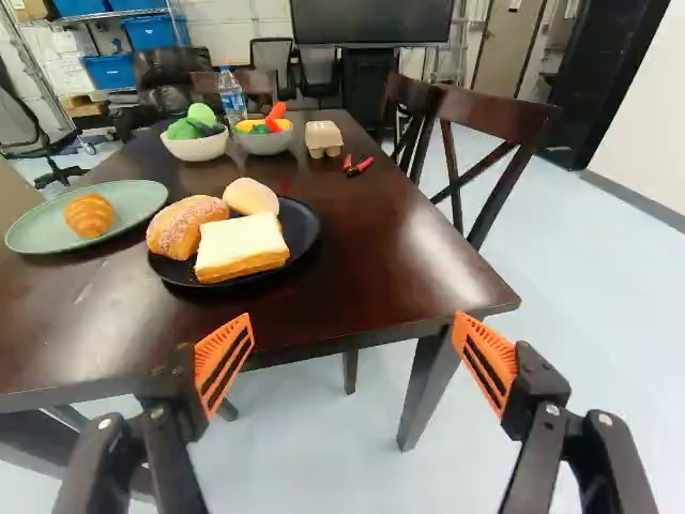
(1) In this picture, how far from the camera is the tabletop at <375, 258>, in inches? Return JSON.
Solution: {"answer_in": 15.1}
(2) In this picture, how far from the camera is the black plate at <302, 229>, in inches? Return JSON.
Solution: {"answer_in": 17.0}
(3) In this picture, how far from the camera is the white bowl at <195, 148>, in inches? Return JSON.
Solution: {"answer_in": 25.6}
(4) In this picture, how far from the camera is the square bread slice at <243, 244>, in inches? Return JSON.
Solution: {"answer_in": 13.2}
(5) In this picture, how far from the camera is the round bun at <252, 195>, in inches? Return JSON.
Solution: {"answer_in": 16.7}
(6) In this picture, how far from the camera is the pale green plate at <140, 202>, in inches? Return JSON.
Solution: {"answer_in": 19.9}
